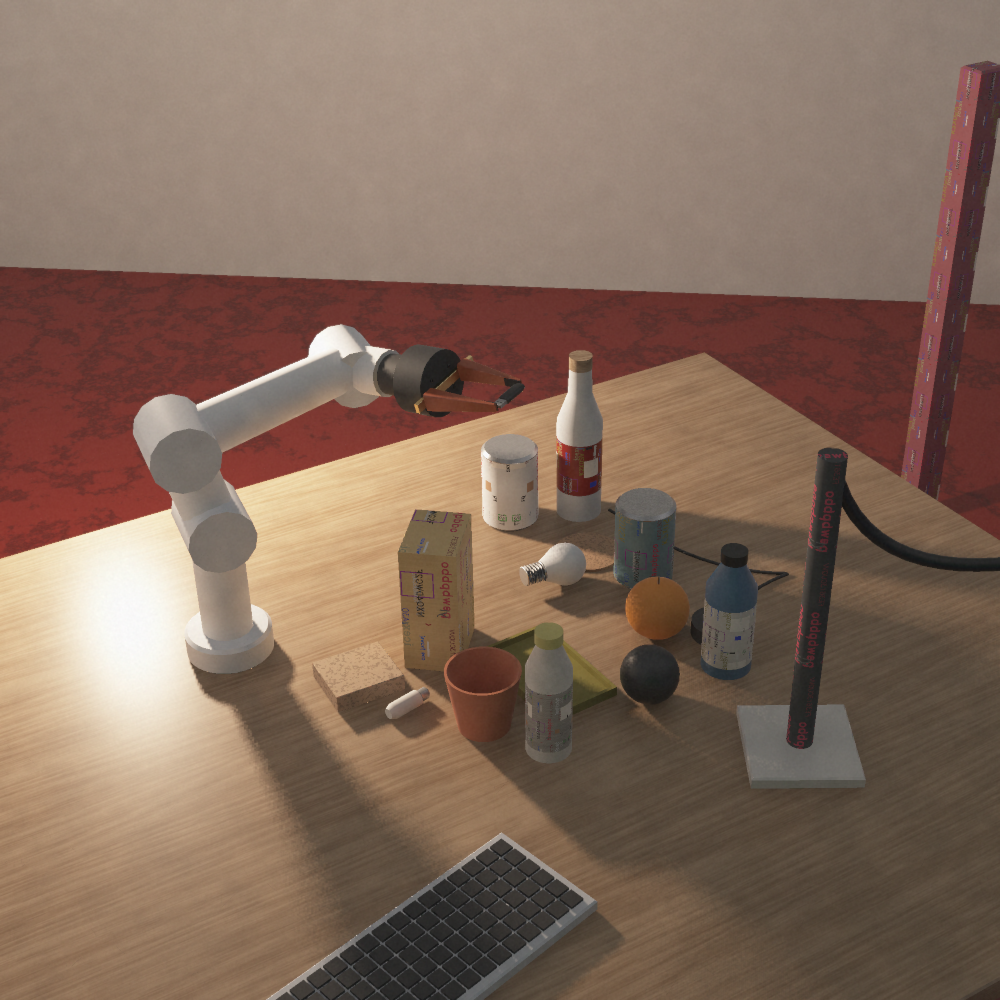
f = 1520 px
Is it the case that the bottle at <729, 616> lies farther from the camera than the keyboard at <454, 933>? yes
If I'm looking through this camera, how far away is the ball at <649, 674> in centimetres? From the viewpoint of this photo, the ball at <649, 674> is 166 cm away.
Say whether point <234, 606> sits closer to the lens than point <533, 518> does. yes
